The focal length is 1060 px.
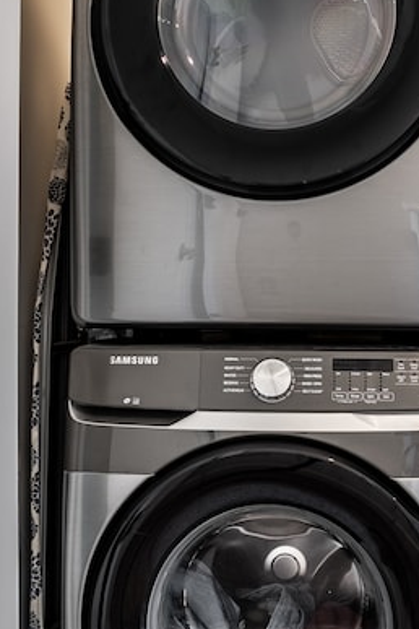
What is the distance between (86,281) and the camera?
1739 millimetres

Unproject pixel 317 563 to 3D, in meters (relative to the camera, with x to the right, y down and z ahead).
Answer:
(0.18, 0.40, 1.71)

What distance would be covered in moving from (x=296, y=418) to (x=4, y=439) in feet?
1.49

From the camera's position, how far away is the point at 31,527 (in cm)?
193

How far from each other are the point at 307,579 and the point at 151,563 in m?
0.25

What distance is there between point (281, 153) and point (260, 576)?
0.68 m

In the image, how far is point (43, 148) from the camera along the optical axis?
221 cm

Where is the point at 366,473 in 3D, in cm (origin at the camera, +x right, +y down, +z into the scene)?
(24, 25, 163)

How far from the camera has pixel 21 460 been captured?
78.5 inches

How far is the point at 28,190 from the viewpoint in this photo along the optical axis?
215cm

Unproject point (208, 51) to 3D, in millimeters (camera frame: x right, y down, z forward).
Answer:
(-1, -433, 1735)

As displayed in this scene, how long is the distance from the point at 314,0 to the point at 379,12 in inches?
4.2

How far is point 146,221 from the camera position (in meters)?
1.71

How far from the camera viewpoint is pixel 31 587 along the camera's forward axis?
191cm

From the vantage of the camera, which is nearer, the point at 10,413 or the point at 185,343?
the point at 10,413

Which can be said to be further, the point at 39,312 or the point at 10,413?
the point at 39,312

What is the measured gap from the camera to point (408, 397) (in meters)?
1.63

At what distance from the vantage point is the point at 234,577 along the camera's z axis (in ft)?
5.70

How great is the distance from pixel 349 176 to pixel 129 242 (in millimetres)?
371

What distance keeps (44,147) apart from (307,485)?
975 mm
